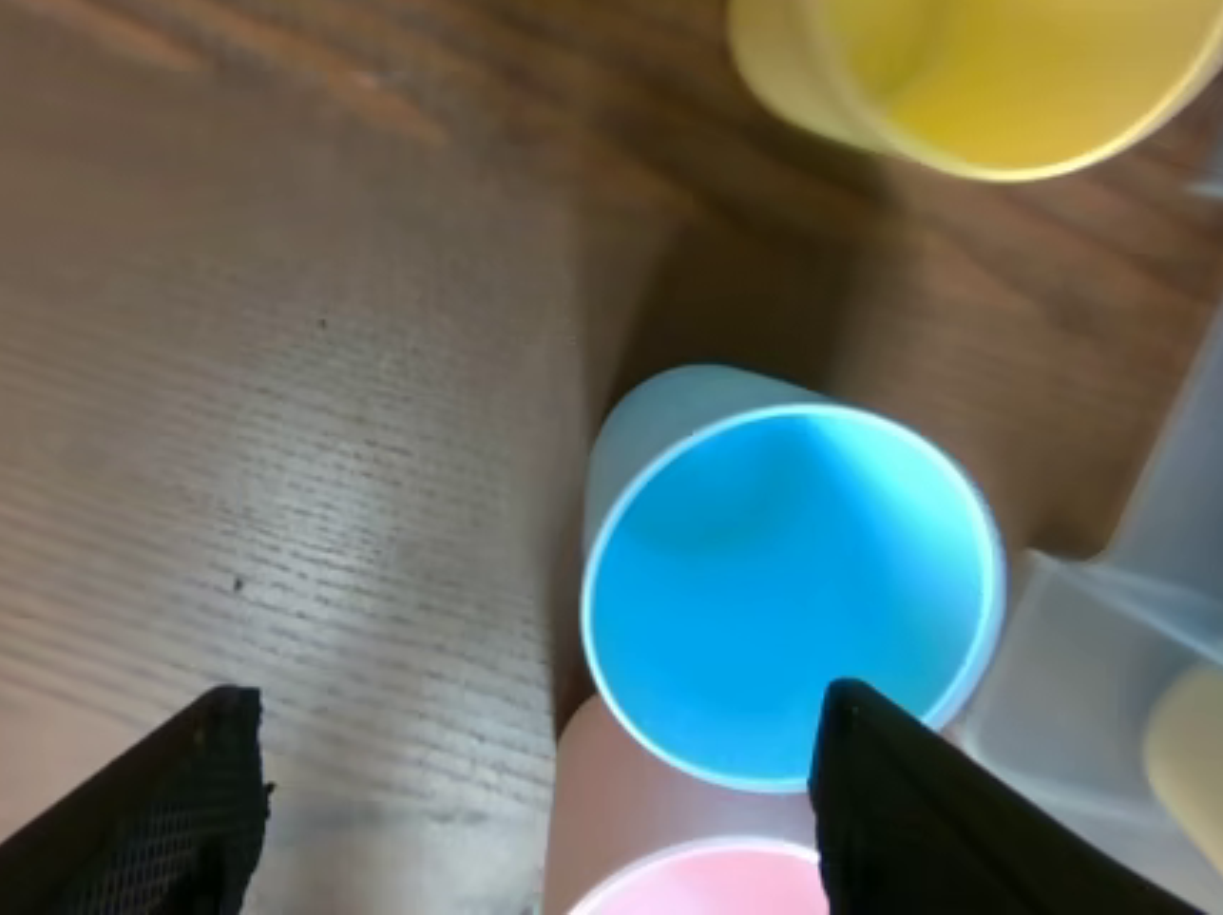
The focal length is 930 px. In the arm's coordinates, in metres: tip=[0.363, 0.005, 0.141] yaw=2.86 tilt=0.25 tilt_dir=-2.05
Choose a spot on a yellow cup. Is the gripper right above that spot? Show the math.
Yellow cup: pixel (1013, 18)
Going straight down, the gripper lands at: (484, 407)
Offset right in the picture ~ 0.112 m
Offset up in the picture ~ 0.093 m
Picture right, in the arm's axes = (cos(yaw), sin(yaw)) = (cos(2.86), sin(2.86)) = (-0.961, 0.278)
Picture up, in the arm's axes = (-sin(yaw), cos(yaw)) = (-0.278, -0.961)
Move = offset right * picture right + offset up * picture up = 0.112 * (-0.961, 0.278) + 0.093 * (-0.278, -0.961) = (-0.133, -0.058) m
Goal = tip + move = (0.363, 0.005) + (-0.133, -0.058) = (0.230, -0.053) m
Length of the move = sqrt((-0.133)**2 + (-0.058)**2) = 0.145 m
Lined up (within 0.02 m)? 0.145 >= 0.02, so no
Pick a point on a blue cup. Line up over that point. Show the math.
Blue cup: pixel (791, 574)
Going straight down, the gripper lands at: (484, 407)
Offset right in the picture ~ 0.075 m
Offset up in the picture ~ -0.037 m
Picture right, in the arm's axes = (cos(yaw), sin(yaw)) = (cos(2.86), sin(2.86)) = (-0.961, 0.278)
Picture up, in the arm's axes = (-sin(yaw), cos(yaw)) = (-0.278, -0.961)
Move = offset right * picture right + offset up * picture up = 0.075 * (-0.961, 0.278) + (-0.037) * (-0.278, -0.961) = (-0.062, 0.056) m
Goal = tip + move = (0.363, 0.005) + (-0.062, 0.056) = (0.301, 0.061) m
Length of the move = sqrt((-0.062)**2 + 0.056**2) = 0.084 m
Lined up already (within 0.02 m)? 0.084 >= 0.02, so no
